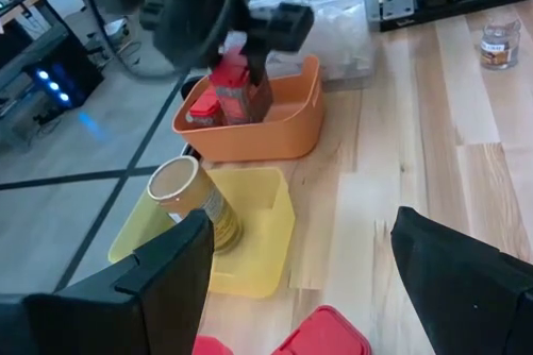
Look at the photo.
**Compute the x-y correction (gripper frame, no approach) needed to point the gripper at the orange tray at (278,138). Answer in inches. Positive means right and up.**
[-0.1, -2.4]

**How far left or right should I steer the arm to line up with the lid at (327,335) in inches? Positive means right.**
1.1

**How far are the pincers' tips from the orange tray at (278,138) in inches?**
13.2

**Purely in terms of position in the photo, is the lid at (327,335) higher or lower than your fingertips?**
lower

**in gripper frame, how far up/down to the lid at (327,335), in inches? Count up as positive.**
-5.1

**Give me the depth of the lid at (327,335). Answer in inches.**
9.1

